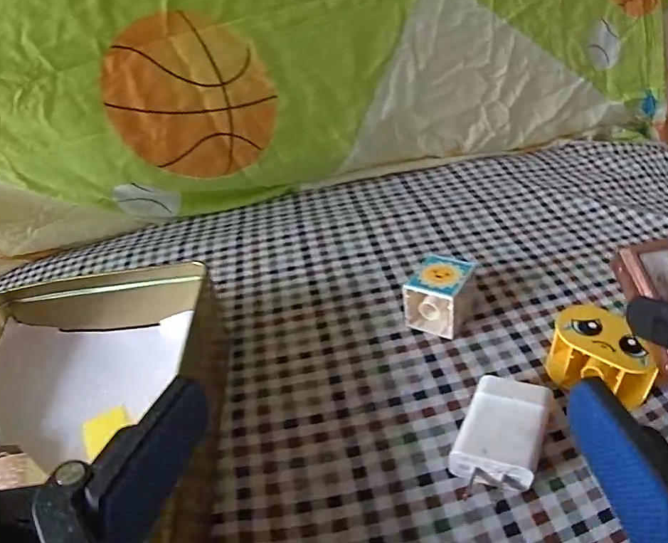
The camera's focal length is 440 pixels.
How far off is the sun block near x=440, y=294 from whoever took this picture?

Estimated at 0.236 m.

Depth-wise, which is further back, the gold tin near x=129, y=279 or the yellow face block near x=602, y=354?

The more distant is the gold tin.

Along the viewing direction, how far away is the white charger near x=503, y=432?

About 0.167 m.

